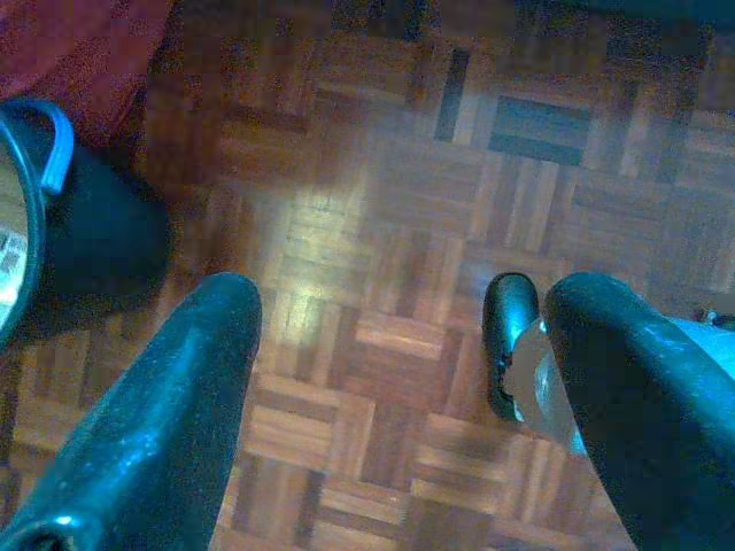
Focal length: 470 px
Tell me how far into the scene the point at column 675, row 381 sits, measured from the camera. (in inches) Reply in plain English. The point at column 675, row 381 lies at roughly 2.5 inches from the camera.
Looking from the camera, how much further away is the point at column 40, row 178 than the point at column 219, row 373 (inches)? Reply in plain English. The point at column 40, row 178 sits deeper in the scene than the point at column 219, row 373, by 11.3 inches.
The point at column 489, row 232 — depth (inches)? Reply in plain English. From the look of it, the point at column 489, row 232 is 23.9 inches from the camera.
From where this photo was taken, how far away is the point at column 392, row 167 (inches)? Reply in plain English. The point at column 392, row 167 sits 24.1 inches from the camera.
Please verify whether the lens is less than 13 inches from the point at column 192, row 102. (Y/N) N
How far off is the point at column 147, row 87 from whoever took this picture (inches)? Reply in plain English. From the lens, the point at column 147, row 87 is about 24.5 inches away.
